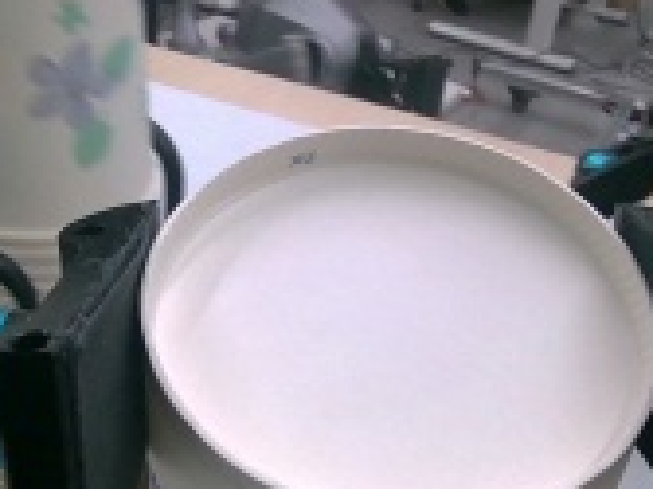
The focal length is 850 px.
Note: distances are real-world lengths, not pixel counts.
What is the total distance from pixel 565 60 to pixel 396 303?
2.769 metres

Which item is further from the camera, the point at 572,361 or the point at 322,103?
the point at 322,103

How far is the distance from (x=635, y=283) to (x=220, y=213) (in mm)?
49

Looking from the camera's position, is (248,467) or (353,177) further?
(353,177)

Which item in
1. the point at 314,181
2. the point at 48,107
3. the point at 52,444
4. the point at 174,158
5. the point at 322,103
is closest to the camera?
the point at 52,444

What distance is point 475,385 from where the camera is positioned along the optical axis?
3.42 inches

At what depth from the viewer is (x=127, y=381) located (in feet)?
0.287

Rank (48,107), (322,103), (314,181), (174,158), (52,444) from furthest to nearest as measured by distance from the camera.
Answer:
(322,103)
(174,158)
(48,107)
(314,181)
(52,444)

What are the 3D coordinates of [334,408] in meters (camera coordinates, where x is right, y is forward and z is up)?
(0.001, 0.084, -0.016)

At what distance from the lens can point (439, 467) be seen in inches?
3.13

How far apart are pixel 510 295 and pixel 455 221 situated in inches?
0.52

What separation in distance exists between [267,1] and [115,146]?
2.018 metres

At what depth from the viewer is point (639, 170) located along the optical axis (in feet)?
1.122

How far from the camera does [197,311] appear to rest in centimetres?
9.2

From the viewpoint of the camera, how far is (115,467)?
84mm

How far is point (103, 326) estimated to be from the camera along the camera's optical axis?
0.081 meters

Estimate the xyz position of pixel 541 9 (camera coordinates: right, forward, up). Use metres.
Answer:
(0.671, 2.670, 0.733)

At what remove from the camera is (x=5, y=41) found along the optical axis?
202 millimetres

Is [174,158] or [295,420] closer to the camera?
[295,420]

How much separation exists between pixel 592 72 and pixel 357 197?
277.8 centimetres

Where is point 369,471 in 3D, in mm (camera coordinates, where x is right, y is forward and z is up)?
(4, 79, -21)

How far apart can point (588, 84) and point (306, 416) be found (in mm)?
2664

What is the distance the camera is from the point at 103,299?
0.272ft
